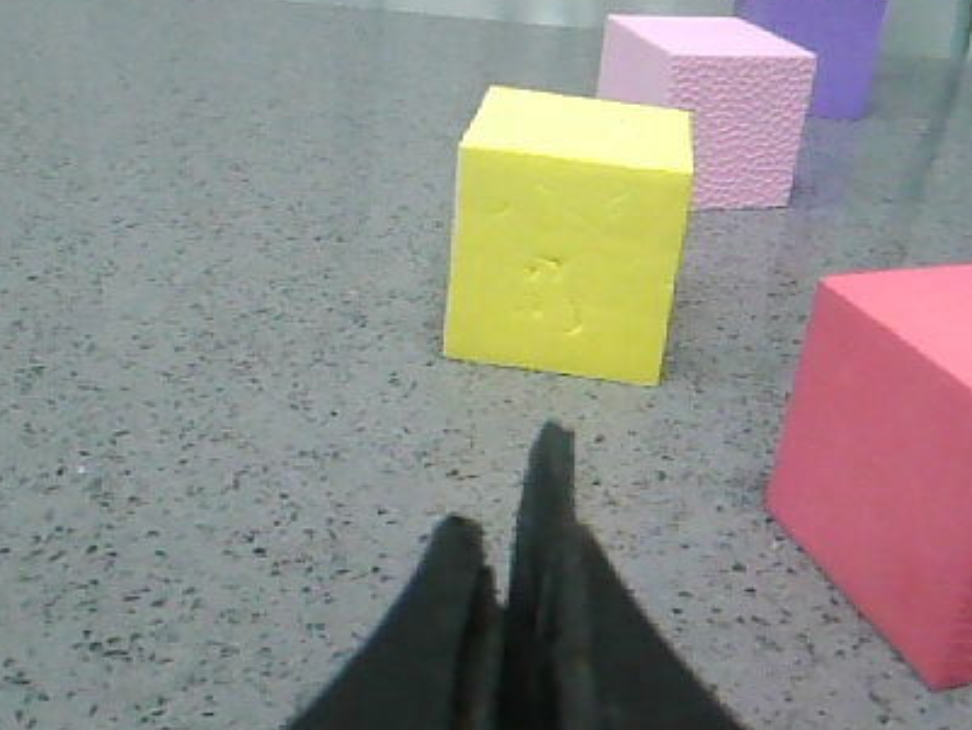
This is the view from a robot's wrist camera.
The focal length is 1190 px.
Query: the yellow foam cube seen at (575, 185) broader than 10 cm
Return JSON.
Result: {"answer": false}
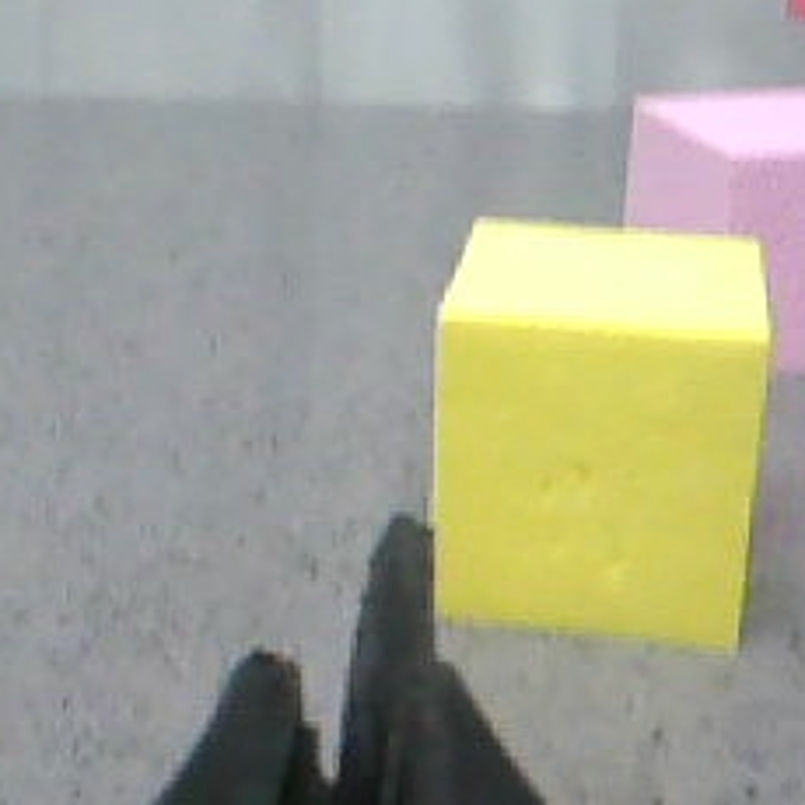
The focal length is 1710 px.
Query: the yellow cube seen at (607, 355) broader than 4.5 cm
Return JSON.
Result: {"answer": true}
